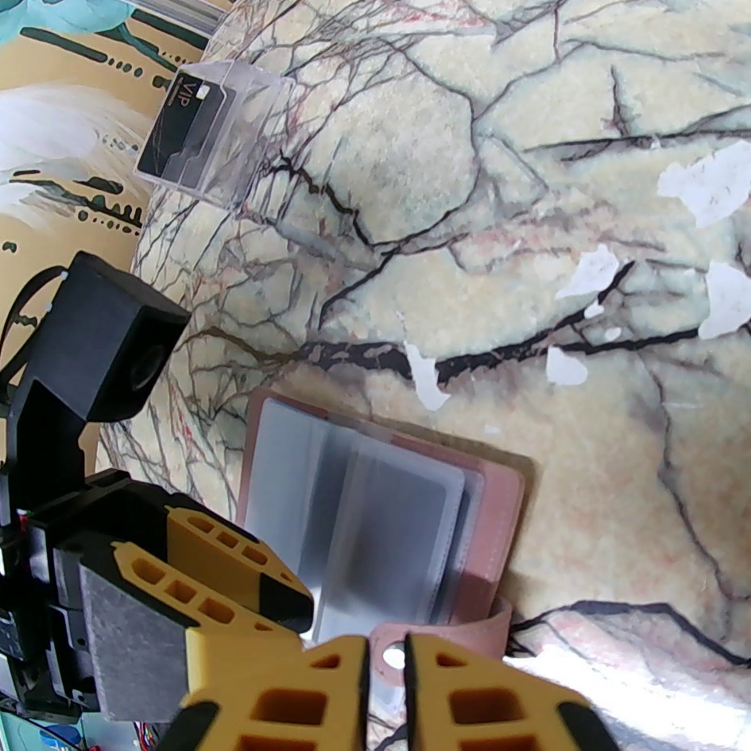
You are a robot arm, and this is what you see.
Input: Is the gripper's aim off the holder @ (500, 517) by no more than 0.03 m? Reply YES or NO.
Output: NO.
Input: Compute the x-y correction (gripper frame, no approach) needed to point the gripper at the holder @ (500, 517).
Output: Right 0.031 m; down 0.031 m.
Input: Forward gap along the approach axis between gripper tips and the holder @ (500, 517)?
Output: About 0.055 m.
